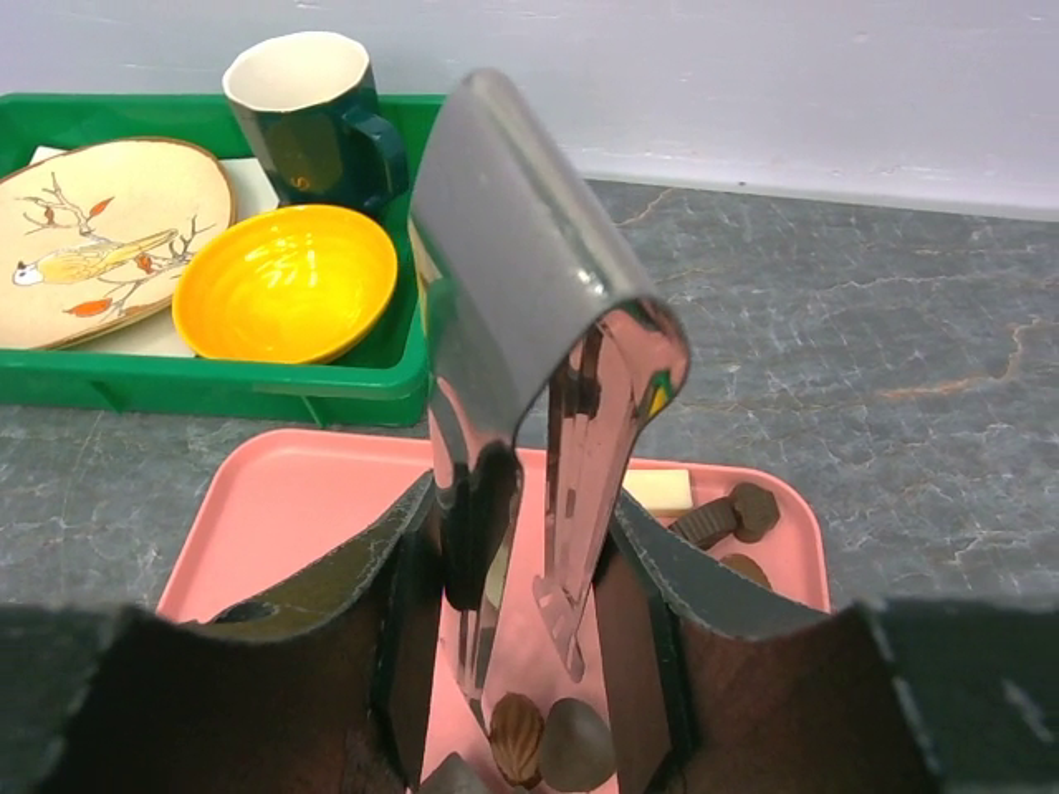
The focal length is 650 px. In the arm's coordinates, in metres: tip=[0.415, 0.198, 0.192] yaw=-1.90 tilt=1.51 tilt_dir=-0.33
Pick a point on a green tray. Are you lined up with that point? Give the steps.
Green tray: at (376, 384)
Where the gripper would land if it went straight down: (518, 488)
Offset right in the image ≈ -0.074 m
Offset up in the image ≈ 0.117 m
Image right, in the arm's axes = (cos(yaw), sin(yaw)) = (cos(-1.90), sin(-1.90)) = (-0.323, -0.946)
Image up, in the arm's axes = (-sin(yaw), cos(yaw)) = (0.946, -0.323)
Move = offset right × image right + offset up × image up = -0.074 × (-0.323, -0.946) + 0.117 × (0.946, -0.323) = (0.135, 0.032) m
Goal = tip + move = (0.415, 0.198) + (0.135, 0.032) = (0.550, 0.230) m
Length of the move = √(0.135² + 0.032²) = 0.139 m
Lined up (within 0.02 m)? 0.139 ≥ 0.02, so no
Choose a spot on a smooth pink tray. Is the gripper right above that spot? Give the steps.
Smooth pink tray: at (295, 492)
Where the gripper would land if it went straight down: (518, 488)
Offset right in the image ≈ -0.128 m
Offset up in the image ≈ 0.094 m
Image right, in the arm's axes = (cos(yaw), sin(yaw)) = (cos(-1.90), sin(-1.90)) = (-0.323, -0.946)
Image up, in the arm's axes = (-sin(yaw), cos(yaw)) = (0.946, -0.323)
Move = offset right × image right + offset up × image up = -0.128 × (-0.323, -0.946) + 0.094 × (0.946, -0.323) = (0.130, 0.091) m
Goal = tip + move = (0.415, 0.198) + (0.130, 0.091) = (0.545, 0.289) m
Length of the move = √(0.130² + 0.091²) = 0.159 m
Lined up (within 0.02 m)? 0.159 ≥ 0.02, so no
